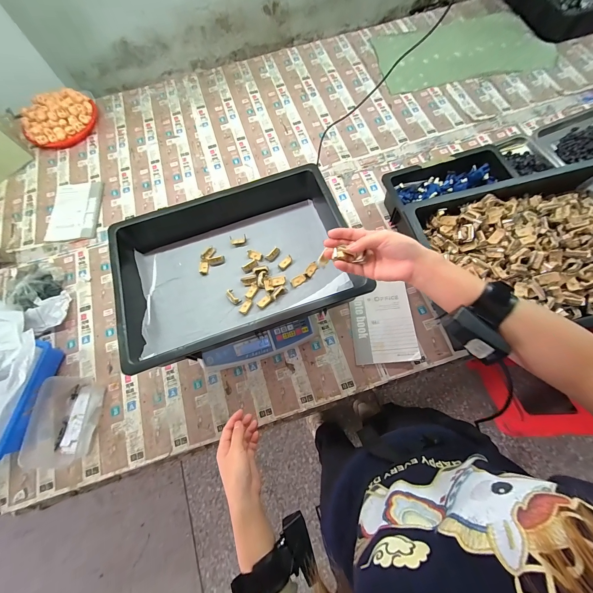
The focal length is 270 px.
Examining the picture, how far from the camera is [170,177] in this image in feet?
2.818

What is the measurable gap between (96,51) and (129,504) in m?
2.769

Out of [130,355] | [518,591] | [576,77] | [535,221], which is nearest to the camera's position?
[518,591]

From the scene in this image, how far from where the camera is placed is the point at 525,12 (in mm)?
1045

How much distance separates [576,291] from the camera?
0.488 meters

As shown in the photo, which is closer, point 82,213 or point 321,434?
point 82,213

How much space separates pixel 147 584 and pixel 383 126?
206.2 cm

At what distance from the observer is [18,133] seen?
37.11 inches

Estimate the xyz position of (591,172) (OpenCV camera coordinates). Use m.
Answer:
(0.640, -0.269, 0.587)

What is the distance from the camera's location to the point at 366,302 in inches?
26.30

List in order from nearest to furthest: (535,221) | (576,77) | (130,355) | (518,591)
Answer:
(518,591)
(130,355)
(535,221)
(576,77)

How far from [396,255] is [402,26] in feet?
4.216

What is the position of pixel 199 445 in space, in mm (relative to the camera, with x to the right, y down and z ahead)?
(-215, 330, 599)

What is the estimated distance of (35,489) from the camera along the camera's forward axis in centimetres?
59.0

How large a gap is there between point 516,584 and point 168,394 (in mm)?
651

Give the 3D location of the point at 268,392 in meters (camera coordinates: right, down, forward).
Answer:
(-0.065, 0.222, 0.623)

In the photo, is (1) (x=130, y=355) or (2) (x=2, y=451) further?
(2) (x=2, y=451)

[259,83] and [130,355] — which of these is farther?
[259,83]

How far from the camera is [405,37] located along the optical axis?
1.094 m

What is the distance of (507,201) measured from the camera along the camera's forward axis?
0.575 meters

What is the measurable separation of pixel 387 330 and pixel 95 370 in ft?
2.331

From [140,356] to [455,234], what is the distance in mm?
650

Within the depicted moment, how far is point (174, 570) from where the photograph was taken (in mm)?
1188
